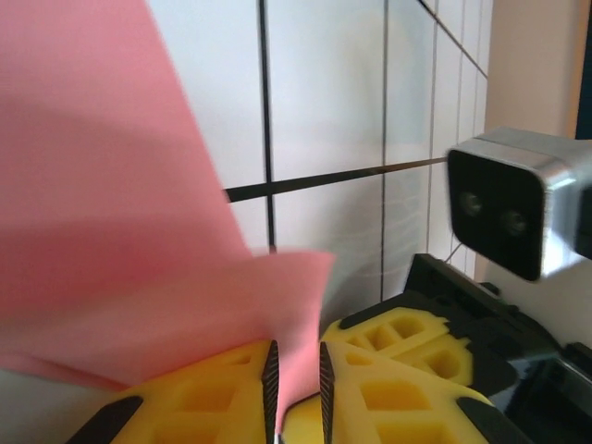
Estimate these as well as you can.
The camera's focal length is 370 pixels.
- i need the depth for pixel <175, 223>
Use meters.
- 0.086 meters
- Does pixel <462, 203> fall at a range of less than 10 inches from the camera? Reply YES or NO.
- YES
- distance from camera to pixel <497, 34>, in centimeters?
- 53.4 centimeters
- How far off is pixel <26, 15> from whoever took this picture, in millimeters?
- 58 millimeters
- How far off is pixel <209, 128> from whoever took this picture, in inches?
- 3.6 inches
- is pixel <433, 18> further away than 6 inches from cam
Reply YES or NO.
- YES
